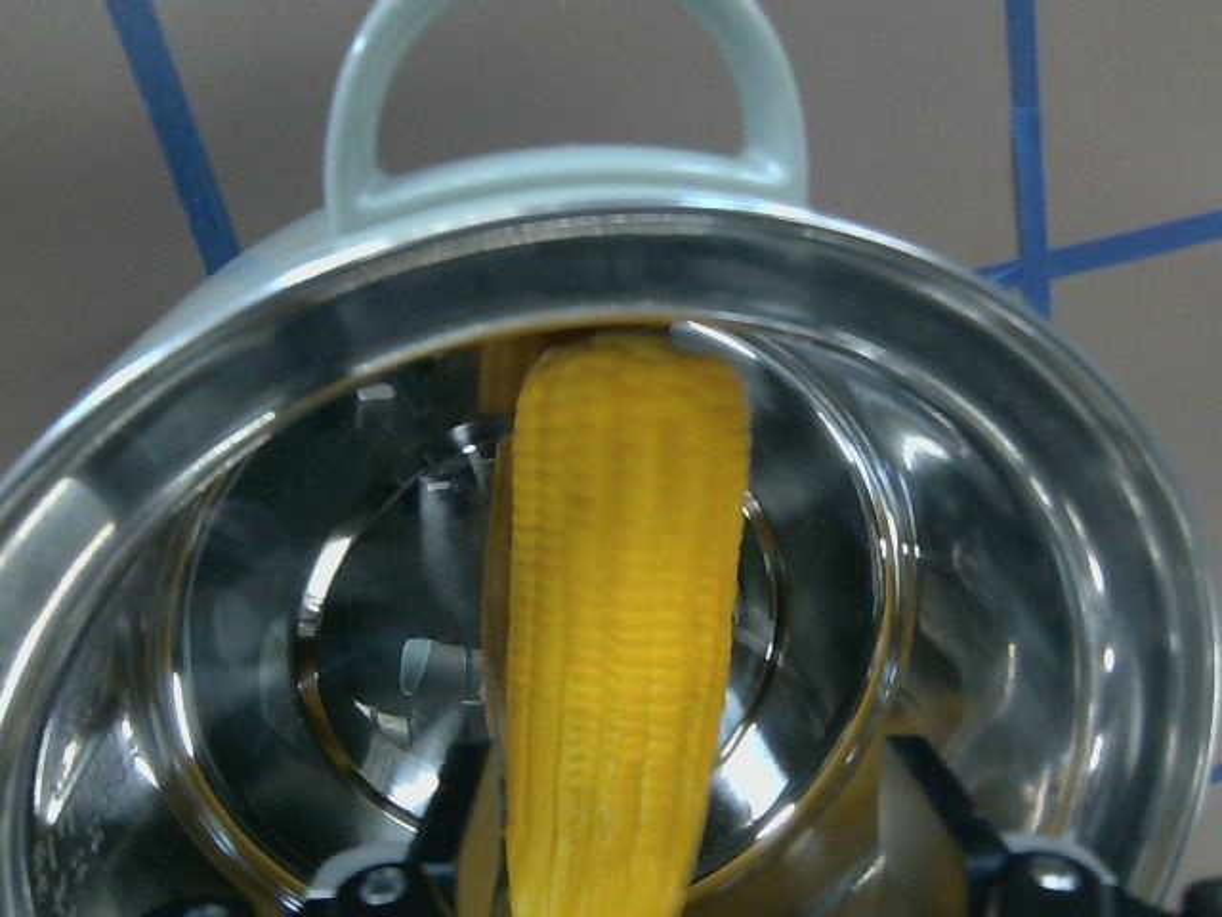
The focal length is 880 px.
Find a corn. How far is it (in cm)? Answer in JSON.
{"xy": [631, 430], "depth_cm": 15.8}
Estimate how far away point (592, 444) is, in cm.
15.9
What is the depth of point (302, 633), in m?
0.233
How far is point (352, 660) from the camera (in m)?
0.240
